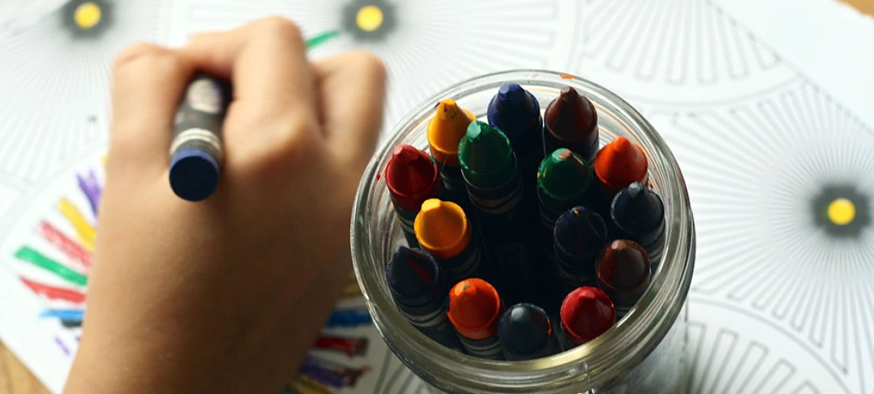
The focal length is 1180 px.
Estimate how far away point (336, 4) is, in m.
0.32
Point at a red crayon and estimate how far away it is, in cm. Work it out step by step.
Pixel: (411, 185)
Edge pixels: (410, 246), (411, 145)
Size in the image = √((411 − 410)² + (246 − 145)²) = 101 px
True size ≈ 1.8 cm
Depth = focal length × true size ÷ size in the image = 1180 × 1.8 ÷ 101 = 21.0 cm
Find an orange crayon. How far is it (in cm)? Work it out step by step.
Pixel: (448, 147)
Edge pixels: (445, 100), (455, 202)
Size in the image = √((455 − 445)² + (202 − 100)²) = 102 px
True size ≈ 1.9 cm
Depth = focal length × true size ÷ size in the image = 1180 × 1.9 ÷ 102 = 22.0 cm
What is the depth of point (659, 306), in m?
0.20
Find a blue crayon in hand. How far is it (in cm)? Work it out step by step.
Pixel: (198, 138)
Edge pixels: (188, 200), (208, 76)
Size in the image = √((208 − 188)² + (200 − 76)²) = 126 px
True size ≈ 2.8 cm
Depth = focal length × true size ÷ size in the image = 1180 × 2.8 ÷ 126 = 26.2 cm
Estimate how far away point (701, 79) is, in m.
0.28
